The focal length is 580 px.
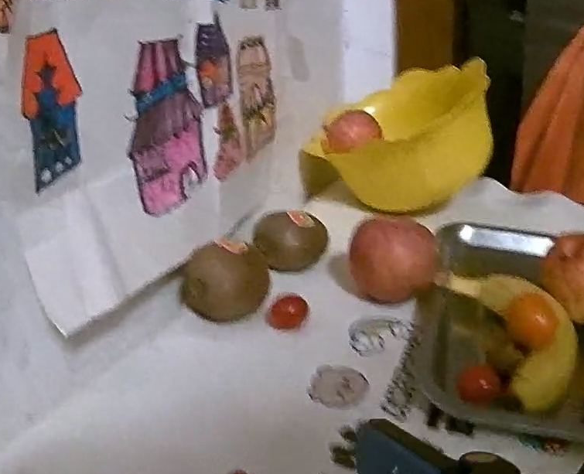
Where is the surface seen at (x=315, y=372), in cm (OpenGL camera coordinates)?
(1.5, -8.1, -33.9)

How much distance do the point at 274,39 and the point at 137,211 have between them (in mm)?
255

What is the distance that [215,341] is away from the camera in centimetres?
36.2

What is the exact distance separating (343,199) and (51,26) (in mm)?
432

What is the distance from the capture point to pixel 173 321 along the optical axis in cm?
38.2

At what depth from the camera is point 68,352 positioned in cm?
30.0

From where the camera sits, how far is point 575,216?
635mm

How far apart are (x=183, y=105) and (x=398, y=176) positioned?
25.3 cm

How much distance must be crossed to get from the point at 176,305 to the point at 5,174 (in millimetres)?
180

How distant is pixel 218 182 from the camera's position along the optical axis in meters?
0.42

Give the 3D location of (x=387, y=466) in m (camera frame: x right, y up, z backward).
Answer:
(0.023, -0.051, -0.122)

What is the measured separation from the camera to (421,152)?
0.53 m

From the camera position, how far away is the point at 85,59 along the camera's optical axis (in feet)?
0.93

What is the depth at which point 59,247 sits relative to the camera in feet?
0.92

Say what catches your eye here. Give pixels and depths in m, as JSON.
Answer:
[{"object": "metal tray", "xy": [478, 243], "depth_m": 0.537}, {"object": "red apple", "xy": [392, 260], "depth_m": 0.401}, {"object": "yellow bowl", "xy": [415, 157], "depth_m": 0.532}, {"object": "cherry tomato", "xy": [478, 381], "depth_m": 0.305}, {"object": "small tomato", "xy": [285, 310], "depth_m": 0.377}]

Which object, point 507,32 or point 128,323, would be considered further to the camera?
point 507,32

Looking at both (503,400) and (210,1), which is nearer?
(503,400)
